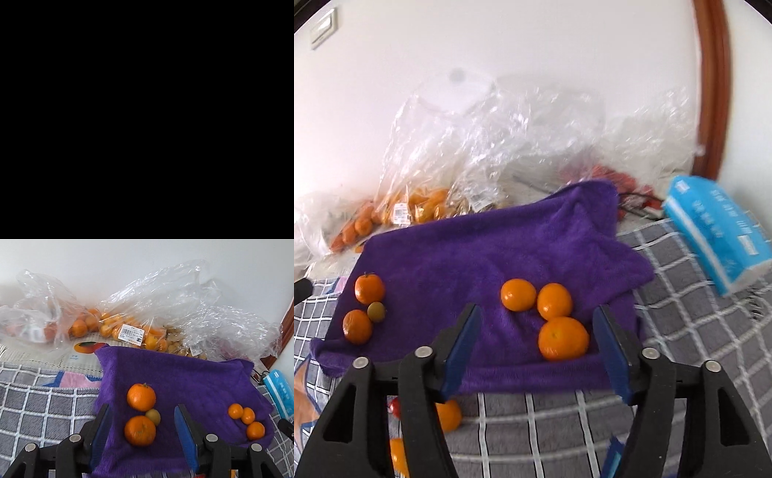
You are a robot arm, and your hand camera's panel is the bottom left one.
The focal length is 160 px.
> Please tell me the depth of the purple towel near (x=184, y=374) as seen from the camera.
The purple towel near (x=184, y=374) sits 33.0 cm from the camera.
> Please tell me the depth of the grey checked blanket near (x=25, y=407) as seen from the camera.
The grey checked blanket near (x=25, y=407) sits 17.9 cm from the camera.
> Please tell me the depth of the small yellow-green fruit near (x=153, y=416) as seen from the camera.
The small yellow-green fruit near (x=153, y=416) sits 21.3 cm from the camera.
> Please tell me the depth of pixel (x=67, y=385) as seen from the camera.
Pixel (x=67, y=385) sits 23.3 cm from the camera.
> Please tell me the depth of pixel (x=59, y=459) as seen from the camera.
Pixel (x=59, y=459) sits 5.2 cm from the camera.
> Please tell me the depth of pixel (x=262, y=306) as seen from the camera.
Pixel (x=262, y=306) sits 44.8 cm from the camera.
